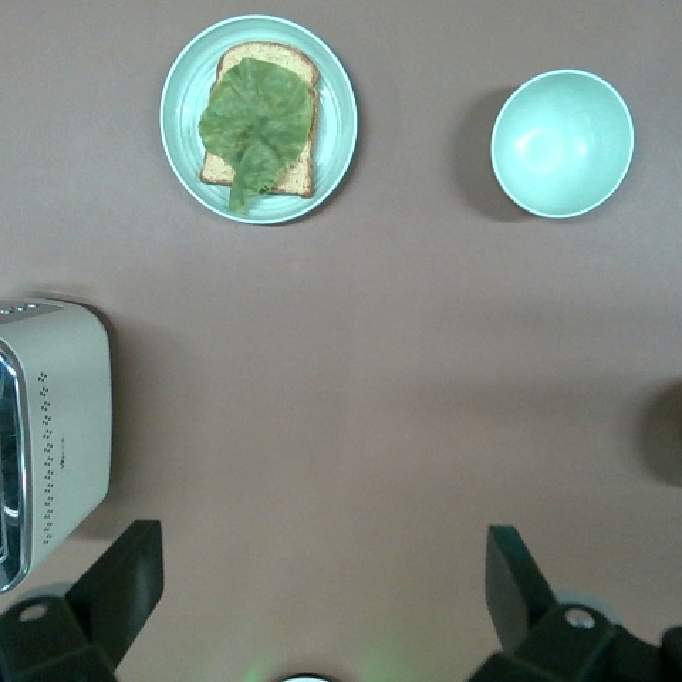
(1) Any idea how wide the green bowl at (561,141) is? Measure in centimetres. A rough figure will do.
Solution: The width across the green bowl at (561,141) works out to 13 cm.
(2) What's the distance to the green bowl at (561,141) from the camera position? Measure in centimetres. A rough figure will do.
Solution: The camera sees the green bowl at (561,141) at a depth of 56 cm.
